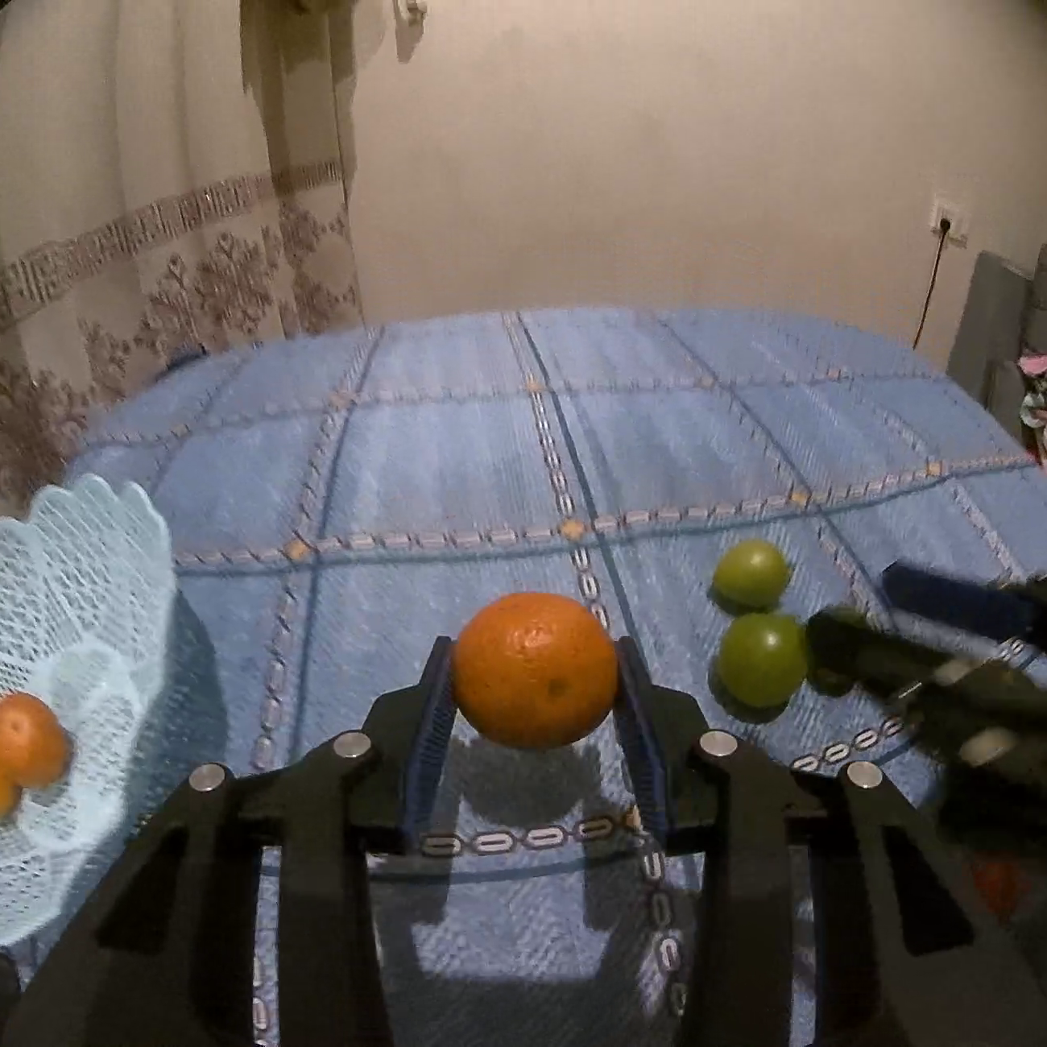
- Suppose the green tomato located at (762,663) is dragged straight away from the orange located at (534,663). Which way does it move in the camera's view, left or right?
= right
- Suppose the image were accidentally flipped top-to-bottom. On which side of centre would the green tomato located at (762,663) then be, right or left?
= right
